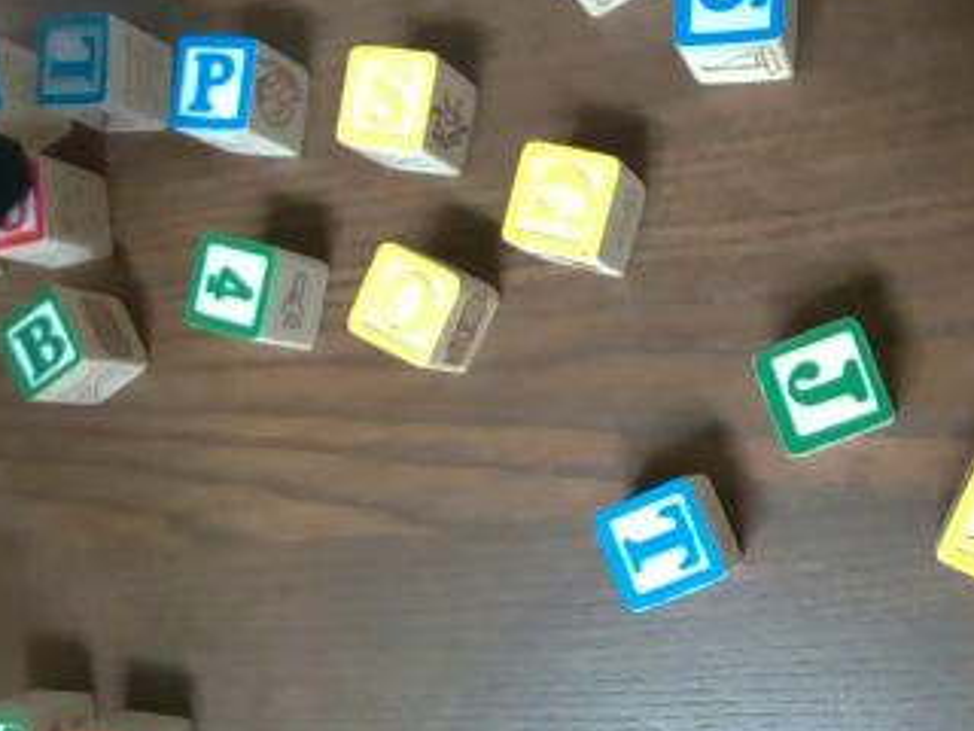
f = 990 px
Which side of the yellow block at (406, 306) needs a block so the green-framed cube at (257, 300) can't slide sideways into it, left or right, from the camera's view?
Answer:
Left
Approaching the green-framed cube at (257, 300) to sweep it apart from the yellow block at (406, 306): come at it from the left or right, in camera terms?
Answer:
Right
